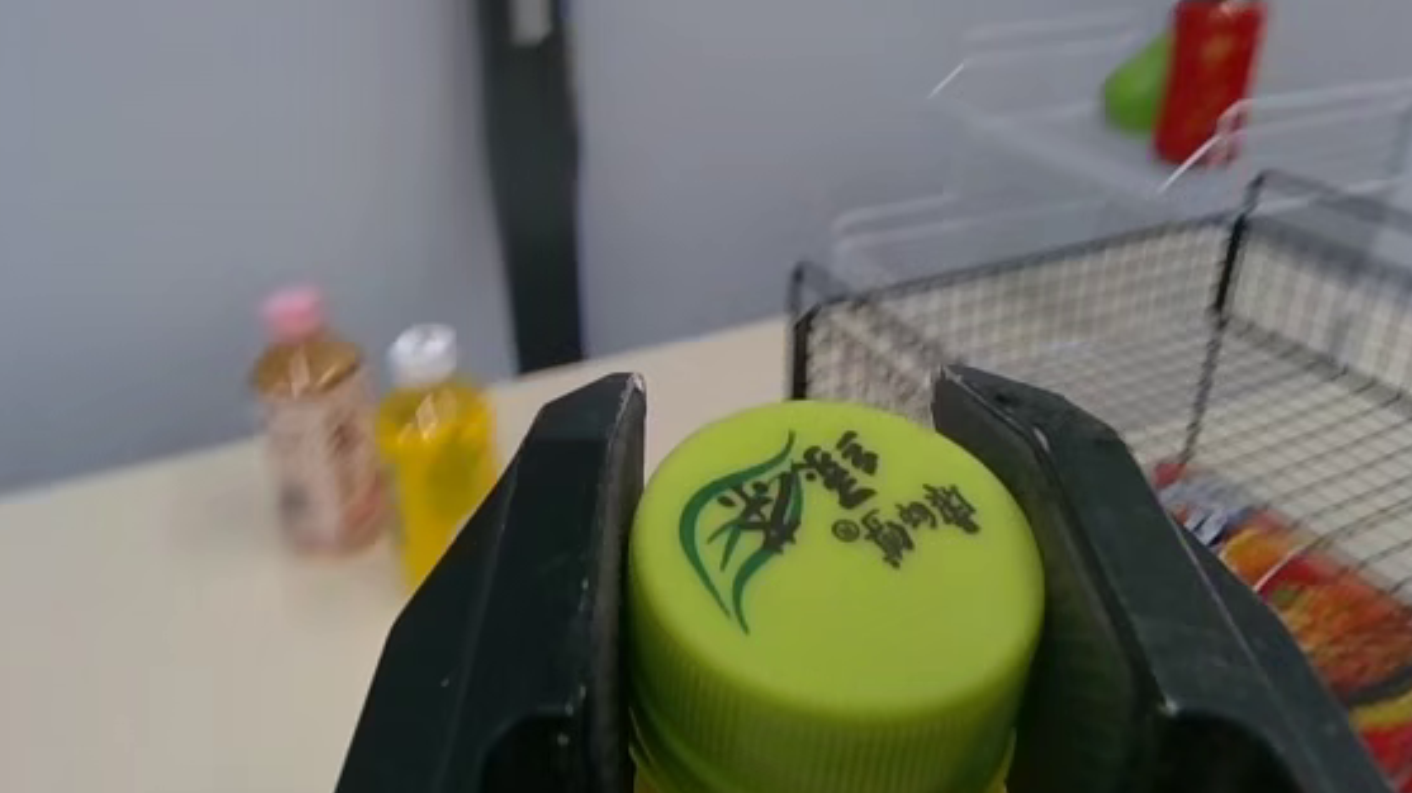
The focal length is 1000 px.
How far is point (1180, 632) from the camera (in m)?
0.061
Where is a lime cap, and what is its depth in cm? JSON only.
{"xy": [832, 568], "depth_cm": 7.3}
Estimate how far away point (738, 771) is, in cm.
6.9
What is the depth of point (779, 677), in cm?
6.5
